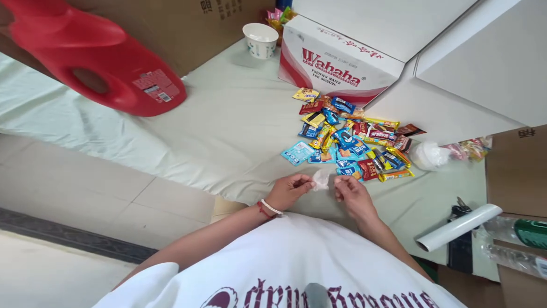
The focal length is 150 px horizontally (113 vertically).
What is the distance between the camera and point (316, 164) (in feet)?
1.367

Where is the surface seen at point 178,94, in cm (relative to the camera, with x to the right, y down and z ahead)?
(-24.6, -21.2, 45.1)

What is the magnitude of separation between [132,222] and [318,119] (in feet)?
3.522

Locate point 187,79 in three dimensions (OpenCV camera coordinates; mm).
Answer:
(-258, -306, 514)

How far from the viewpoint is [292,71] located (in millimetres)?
477

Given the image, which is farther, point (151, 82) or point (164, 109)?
point (164, 109)

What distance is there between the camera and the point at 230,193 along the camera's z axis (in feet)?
1.325

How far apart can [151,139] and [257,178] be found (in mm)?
294

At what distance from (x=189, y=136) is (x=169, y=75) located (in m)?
0.191

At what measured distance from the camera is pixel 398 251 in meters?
0.252

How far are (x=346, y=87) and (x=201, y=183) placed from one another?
0.548 m

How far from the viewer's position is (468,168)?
45.0 centimetres

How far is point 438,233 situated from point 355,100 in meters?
0.584

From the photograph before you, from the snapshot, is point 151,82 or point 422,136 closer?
point 151,82

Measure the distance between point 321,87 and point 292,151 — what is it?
0.311 m

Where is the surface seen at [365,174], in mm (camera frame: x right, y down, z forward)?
(287, 83, 412)

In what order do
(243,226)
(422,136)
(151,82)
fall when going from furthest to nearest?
(422,136), (151,82), (243,226)

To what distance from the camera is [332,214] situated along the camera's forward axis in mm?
390

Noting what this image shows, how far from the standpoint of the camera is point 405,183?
1.334 ft

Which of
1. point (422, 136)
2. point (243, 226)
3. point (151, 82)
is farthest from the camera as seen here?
point (422, 136)

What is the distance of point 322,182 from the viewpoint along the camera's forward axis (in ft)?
1.103

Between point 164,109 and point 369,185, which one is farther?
point 164,109

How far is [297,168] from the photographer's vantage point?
41.1cm
